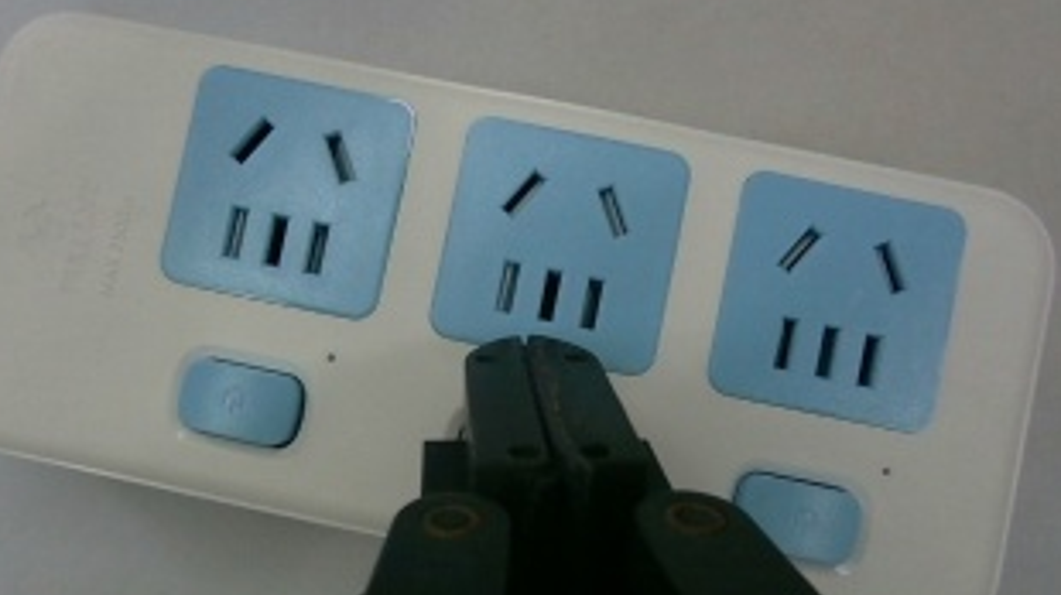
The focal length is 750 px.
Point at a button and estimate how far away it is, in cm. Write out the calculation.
Pixel: (241, 401)
Edge pixels: (183, 391), (298, 414)
Apparent size = √((298 - 183)² + (414 - 391)²) = 117 px
Actual size ≈ 1.8 cm
Depth = focal length × actual size / apparent size = 750 × 1.8 / 117 = 11.5 cm
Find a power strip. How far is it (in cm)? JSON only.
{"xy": [272, 220], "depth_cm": 11.5}
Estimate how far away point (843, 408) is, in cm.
11.1
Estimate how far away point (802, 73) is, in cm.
14.1
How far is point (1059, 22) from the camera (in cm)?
14.0
